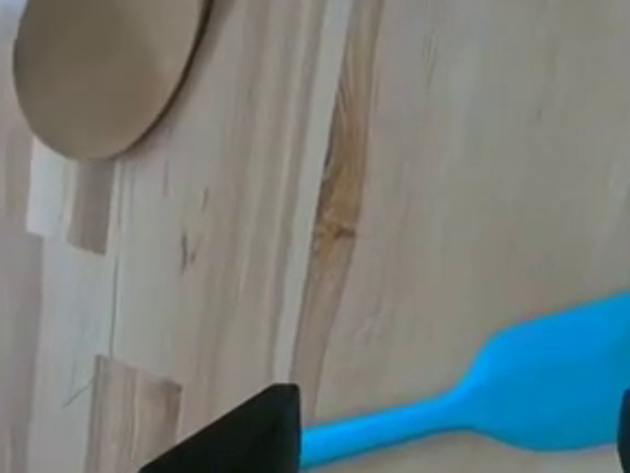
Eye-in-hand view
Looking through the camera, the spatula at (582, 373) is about 19 centimeters away.
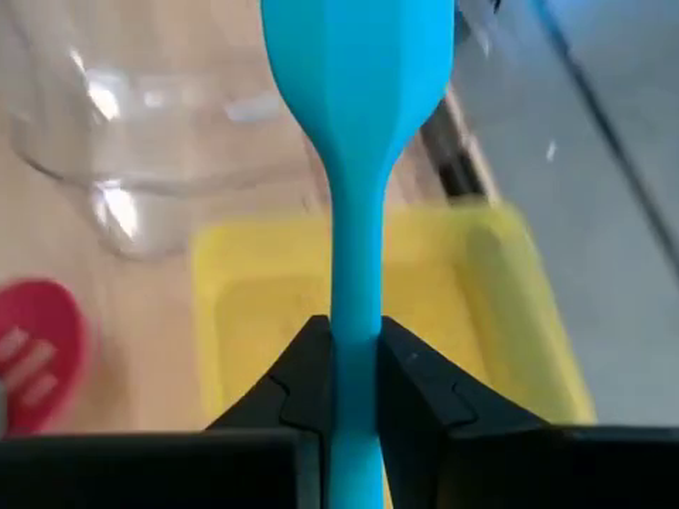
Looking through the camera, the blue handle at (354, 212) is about 9 centimeters away.
